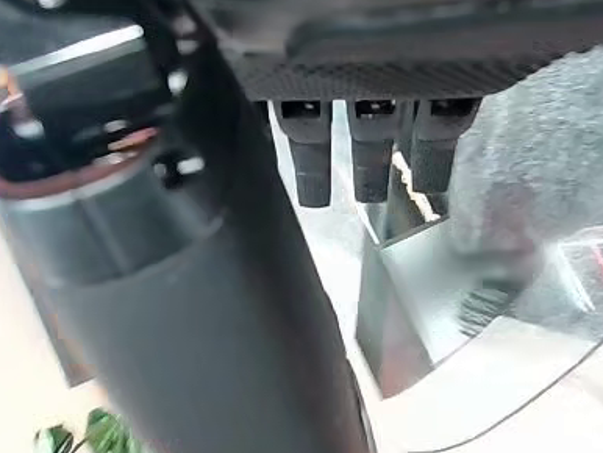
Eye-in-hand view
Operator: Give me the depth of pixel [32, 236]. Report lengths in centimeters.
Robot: Close to 6.7 centimeters.
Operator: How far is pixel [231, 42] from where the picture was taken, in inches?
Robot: 2.5 inches from the camera.
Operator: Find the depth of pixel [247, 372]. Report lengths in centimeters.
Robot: Looks like 8.1 centimeters.
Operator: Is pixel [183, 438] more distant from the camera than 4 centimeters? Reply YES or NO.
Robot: YES
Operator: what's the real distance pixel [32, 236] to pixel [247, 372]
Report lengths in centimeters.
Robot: ~3.9 centimeters
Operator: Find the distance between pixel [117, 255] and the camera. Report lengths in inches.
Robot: Approximately 2.6 inches.
